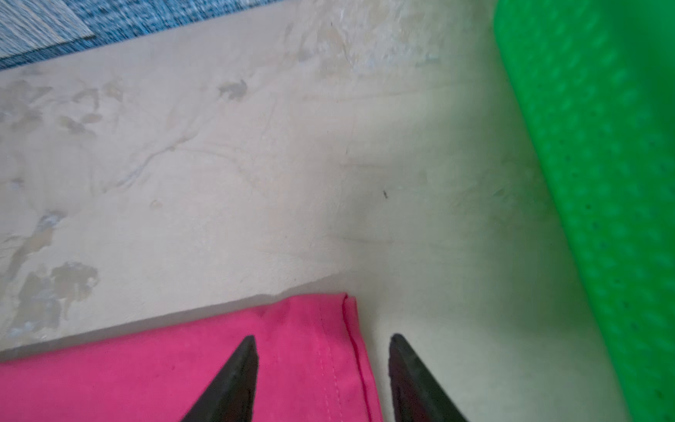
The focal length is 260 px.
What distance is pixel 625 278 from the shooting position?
10.3 cm

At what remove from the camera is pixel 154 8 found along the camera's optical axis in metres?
0.22

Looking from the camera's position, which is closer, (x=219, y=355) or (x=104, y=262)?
(x=219, y=355)

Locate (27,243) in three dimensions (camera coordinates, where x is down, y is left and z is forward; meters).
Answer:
(0.022, 0.225, 0.175)

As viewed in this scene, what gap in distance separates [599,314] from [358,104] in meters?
0.16

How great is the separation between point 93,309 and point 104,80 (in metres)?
0.17

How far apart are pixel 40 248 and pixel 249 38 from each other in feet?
0.69

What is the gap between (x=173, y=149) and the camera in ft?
0.60

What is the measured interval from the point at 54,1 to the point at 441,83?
31.6 centimetres

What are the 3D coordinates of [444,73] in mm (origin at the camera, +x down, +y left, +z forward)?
(-86, -71, 177)

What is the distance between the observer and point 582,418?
12.9cm

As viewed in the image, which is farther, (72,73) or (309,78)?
(72,73)

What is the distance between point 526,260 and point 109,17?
14.30 inches

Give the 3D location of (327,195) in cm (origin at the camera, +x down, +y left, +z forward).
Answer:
(-0.9, 0.7, 16.5)

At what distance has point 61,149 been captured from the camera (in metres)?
0.19

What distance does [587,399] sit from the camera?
0.13m

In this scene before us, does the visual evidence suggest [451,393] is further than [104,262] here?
No

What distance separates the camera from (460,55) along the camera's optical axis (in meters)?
0.18

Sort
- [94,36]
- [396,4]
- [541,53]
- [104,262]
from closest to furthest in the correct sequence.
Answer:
[541,53], [104,262], [396,4], [94,36]

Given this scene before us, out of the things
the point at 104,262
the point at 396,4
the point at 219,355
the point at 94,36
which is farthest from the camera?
the point at 94,36

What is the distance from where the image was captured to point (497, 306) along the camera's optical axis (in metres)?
0.14

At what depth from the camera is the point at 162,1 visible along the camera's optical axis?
213mm

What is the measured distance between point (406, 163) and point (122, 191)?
19.8 centimetres
